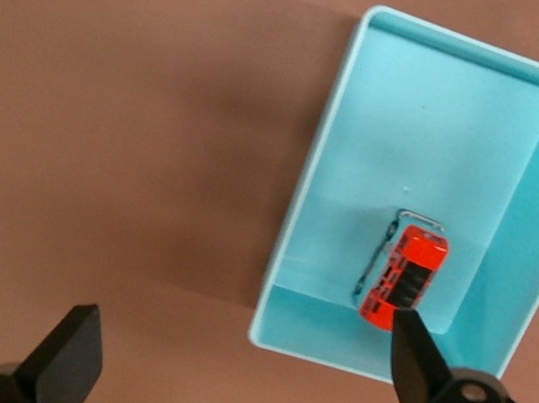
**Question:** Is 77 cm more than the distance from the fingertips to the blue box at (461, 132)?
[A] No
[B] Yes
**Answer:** B

